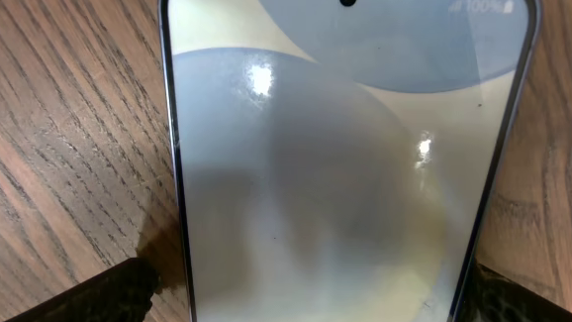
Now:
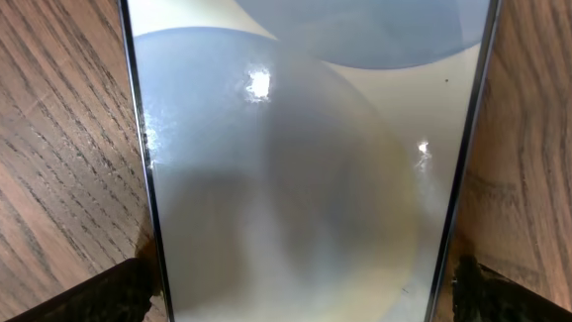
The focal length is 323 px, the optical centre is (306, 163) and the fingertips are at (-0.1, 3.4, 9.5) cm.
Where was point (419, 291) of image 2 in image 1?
[439, 306]
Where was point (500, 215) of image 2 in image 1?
[520, 232]
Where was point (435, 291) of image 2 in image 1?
[456, 307]
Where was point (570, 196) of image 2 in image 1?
out of view
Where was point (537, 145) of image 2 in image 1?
[561, 166]
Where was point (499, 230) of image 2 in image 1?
[519, 247]
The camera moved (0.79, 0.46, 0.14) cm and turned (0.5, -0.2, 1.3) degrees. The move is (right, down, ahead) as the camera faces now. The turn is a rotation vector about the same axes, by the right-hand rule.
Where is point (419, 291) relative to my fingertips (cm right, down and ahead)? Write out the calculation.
Match in image 1: (439, 306)
Lens distortion: small
Without the rotation = (439, 306) rotated by (-0.5, 0.2, -1.3) degrees = (444, 307)
Parallax in x = 444 − 419 = 25 px
Pixels from centre = 444 − 306 = 138 px
Depth = (focal length × move right − pixels from centre × move ahead) ÷ parallax = (323 × 0.79 − 138 × 0.14) ÷ 25 = (255.17 − 19.32) ÷ 25 = 235.85 ÷ 25 = 9.4 cm
Right of the camera = (x − centre x) × depth ÷ focal length = (419 − 306) × 9.4 ÷ 323 = 3.3 cm
Down from the camera = (y − centre y) × depth ÷ focal length = (291 − 163) × 9.4 ÷ 323 = 3.7 cm
From the fingertips = (right, down, depth) − fingertips = (3.3, 3.7, 9.4) − (-0.1, 3.4, 9.5) = (3.4, 0.3, -0.1) cm
Would the fingertips close on that exact spot? maybe
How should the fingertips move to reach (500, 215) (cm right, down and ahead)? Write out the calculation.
Match in image 1: (520, 232)
Lens distortion: small
Without the rotation = (520, 232) rotated by (-0.5, 0.2, -1.3) degrees = (524, 230)
Parallax in x = 524 − 500 = 24 px
Pixels from centre = 524 − 306 = 218 px
Depth = (focal length × move right − pixels from centre × move ahead) ÷ parallax = (323 × 0.79 − 218 × 0.14) ÷ 24 = (255.17 − 30.52) ÷ 24 = 224.65 ÷ 24 = 9.4 cm
Right of the camera = (x − centre x) × depth ÷ focal length = (500 − 306) × 9.4 ÷ 323 = 5.6 cm
Down from the camera = (y − centre y) × depth ÷ focal length = (215 − 163) × 9.4 ÷ 323 = 1.5 cm
From the fingertips = (right, down, depth) − fingertips = (5.6, 1.5, 9.4) − (-0.1, 3.4, 9.5) = (5.7, -1.9, -0.1) cm
Would the fingertips close on that exact spot? no
